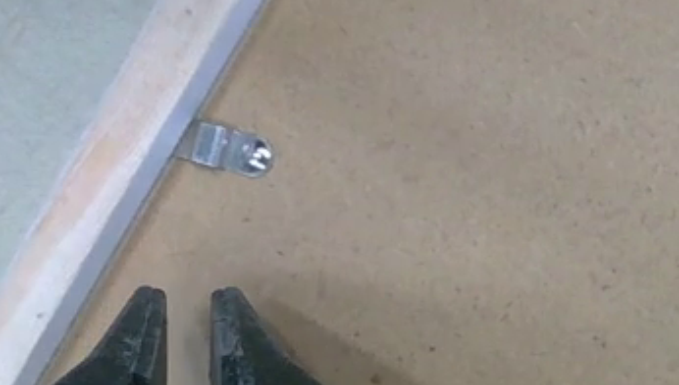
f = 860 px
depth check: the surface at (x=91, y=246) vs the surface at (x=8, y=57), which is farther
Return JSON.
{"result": "surface at (x=8, y=57)"}

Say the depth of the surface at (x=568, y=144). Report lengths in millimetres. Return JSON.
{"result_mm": 139}

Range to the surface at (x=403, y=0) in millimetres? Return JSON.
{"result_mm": 151}

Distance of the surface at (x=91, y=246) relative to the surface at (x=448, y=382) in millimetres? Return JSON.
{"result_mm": 70}

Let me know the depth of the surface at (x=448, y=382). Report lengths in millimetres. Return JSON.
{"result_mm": 142}

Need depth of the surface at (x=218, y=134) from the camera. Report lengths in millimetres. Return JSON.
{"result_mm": 160}

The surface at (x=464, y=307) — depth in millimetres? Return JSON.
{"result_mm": 142}

